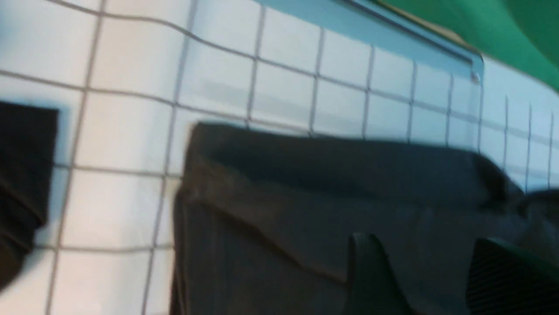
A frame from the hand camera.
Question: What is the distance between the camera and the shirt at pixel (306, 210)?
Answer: Approx. 236 millimetres.

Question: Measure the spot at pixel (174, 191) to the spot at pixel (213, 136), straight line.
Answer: Approx. 36 millimetres.

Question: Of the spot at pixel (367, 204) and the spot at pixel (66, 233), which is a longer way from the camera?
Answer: The spot at pixel (367, 204).

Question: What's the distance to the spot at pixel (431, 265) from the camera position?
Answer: Approx. 312 millimetres.

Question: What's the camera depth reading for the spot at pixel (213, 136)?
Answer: Approx. 211 millimetres.

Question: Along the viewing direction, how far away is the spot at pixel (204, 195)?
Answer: Approx. 203 millimetres.

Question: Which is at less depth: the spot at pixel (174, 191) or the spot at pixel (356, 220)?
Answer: The spot at pixel (174, 191).

